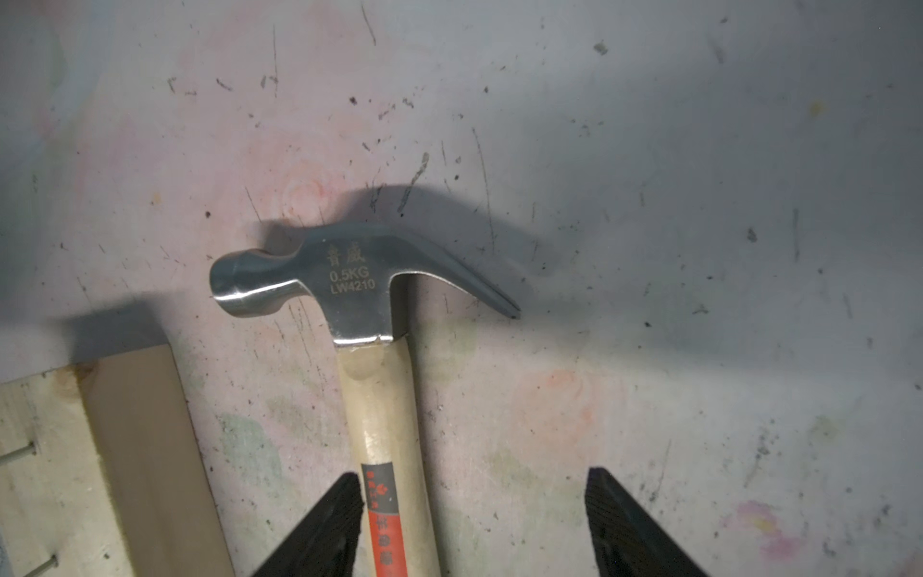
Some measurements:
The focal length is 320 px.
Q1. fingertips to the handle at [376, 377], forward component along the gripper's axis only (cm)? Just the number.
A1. 4.8

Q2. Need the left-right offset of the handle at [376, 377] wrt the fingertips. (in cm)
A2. left 4.0

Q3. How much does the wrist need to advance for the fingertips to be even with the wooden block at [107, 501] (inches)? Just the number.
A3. 1.1

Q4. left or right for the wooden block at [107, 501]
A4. left

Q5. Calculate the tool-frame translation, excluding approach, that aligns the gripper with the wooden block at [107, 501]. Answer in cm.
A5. left 16.4 and down 5.4

